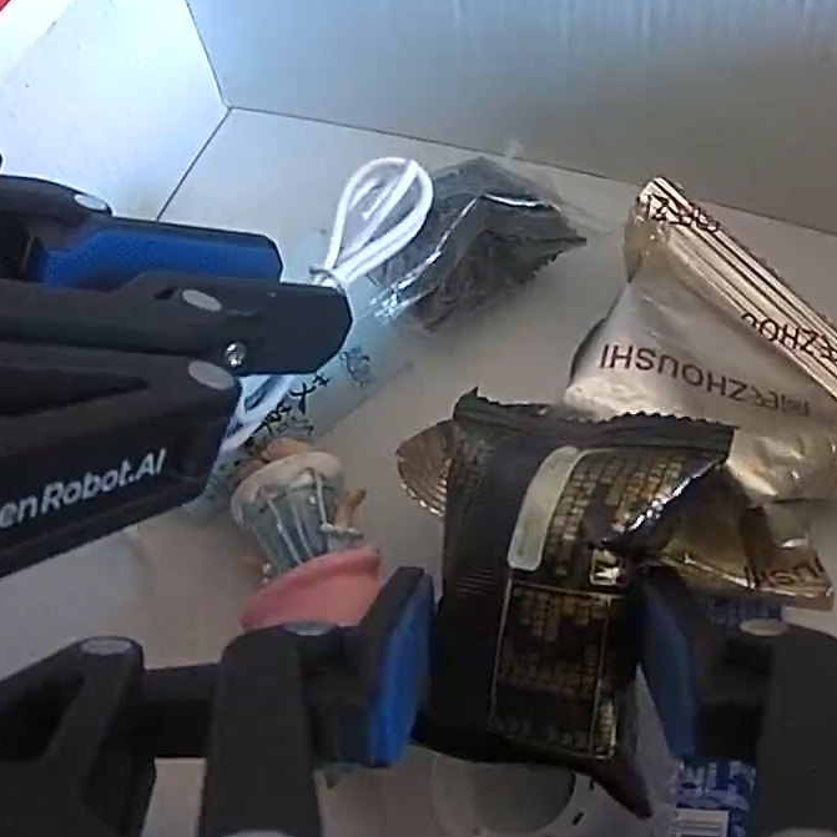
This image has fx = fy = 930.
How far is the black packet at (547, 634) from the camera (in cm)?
15.2
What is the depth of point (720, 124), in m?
0.237
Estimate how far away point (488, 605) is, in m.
0.141
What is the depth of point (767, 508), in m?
0.175
